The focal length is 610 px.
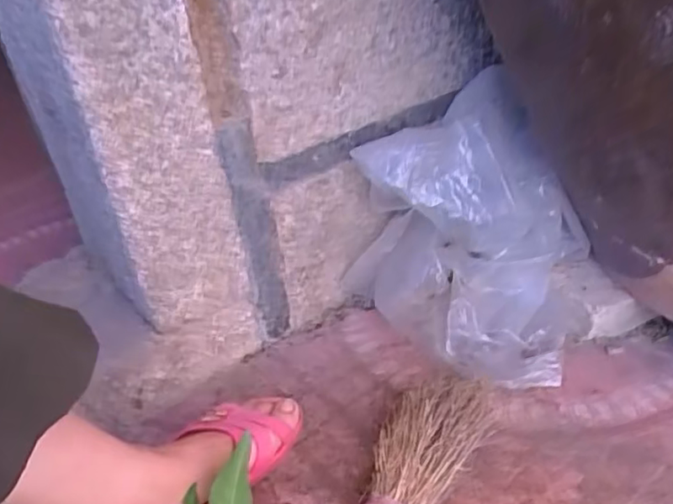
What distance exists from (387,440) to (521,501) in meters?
0.12

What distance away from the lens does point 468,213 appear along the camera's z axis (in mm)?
633

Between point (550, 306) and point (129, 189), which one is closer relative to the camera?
point (129, 189)

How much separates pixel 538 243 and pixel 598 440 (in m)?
0.21

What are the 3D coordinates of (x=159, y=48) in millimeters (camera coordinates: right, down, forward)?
(-139, -160, 477)

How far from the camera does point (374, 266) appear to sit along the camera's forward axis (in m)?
0.73

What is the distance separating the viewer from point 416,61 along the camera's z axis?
27.45 inches

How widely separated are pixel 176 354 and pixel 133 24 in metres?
0.31

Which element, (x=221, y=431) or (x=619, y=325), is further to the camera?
(x=619, y=325)

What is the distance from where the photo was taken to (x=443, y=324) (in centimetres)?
62.7

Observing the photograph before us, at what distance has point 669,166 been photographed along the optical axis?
1.376ft

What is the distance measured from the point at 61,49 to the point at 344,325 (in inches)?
15.97

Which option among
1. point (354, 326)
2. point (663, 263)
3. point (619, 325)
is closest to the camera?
point (663, 263)

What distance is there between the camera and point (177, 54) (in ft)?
1.61

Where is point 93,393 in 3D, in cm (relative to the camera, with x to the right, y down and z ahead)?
(-22.5, 13.2, 56.3)

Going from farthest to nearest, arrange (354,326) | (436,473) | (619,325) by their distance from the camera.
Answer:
1. (354,326)
2. (619,325)
3. (436,473)

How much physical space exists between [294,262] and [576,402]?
314 millimetres

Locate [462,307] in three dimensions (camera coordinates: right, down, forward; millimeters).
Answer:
(130, 58, 629)

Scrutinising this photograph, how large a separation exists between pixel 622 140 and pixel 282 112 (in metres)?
0.30

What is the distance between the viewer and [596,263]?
0.65m

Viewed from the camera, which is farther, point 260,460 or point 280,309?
point 280,309

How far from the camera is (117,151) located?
1.599 feet

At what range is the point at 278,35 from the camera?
557 millimetres
